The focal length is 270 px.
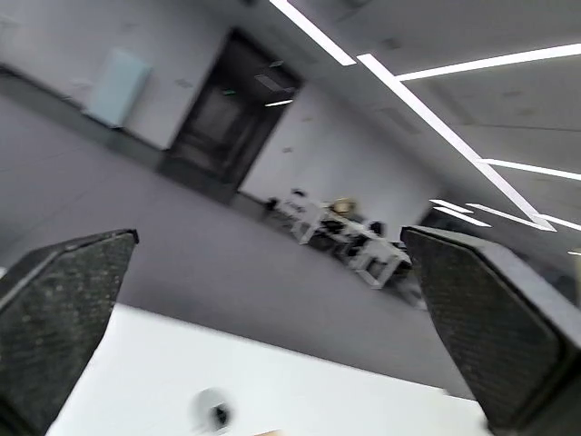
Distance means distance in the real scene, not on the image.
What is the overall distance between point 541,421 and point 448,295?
28mm

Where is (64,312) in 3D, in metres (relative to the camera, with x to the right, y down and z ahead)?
(-0.049, 0.019, 0.061)

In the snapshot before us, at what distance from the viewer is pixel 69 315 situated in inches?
2.47

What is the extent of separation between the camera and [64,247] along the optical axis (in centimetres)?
6.3

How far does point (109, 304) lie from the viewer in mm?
81

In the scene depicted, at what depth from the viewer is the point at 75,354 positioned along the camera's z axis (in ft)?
0.216

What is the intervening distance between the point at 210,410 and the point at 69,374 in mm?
380

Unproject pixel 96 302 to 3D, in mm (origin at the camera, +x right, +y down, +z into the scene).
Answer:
(-51, 20, 74)

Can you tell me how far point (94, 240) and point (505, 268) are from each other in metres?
0.097

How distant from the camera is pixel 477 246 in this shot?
6.4cm

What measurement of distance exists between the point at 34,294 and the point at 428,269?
9.3cm

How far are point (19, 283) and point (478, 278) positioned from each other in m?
0.091

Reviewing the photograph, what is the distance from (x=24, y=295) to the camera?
50 mm

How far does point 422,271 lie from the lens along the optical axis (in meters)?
0.083

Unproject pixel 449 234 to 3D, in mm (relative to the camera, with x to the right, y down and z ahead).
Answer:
(44, 2, 74)

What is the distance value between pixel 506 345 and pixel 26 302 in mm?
91

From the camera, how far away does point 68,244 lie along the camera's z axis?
6.4 centimetres

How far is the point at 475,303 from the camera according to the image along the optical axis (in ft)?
0.198
